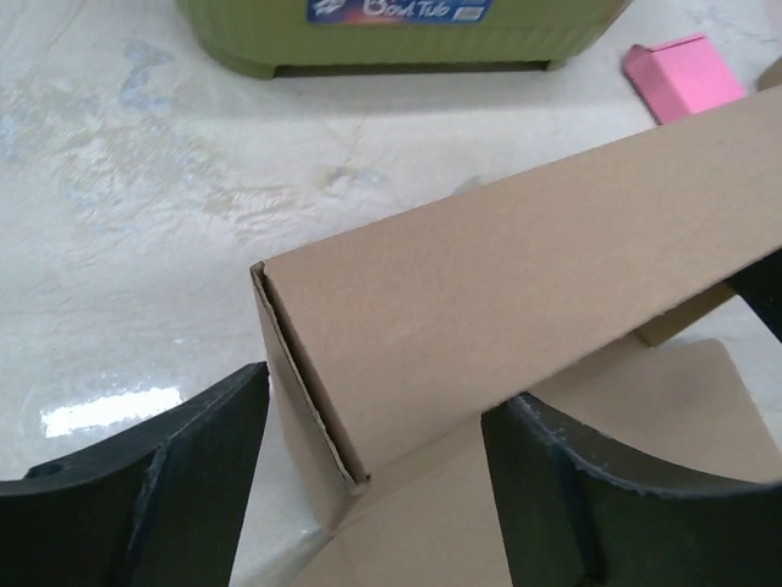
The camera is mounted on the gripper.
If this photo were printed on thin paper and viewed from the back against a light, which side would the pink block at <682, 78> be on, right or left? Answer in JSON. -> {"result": "left"}
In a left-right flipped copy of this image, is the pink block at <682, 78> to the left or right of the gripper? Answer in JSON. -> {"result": "left"}
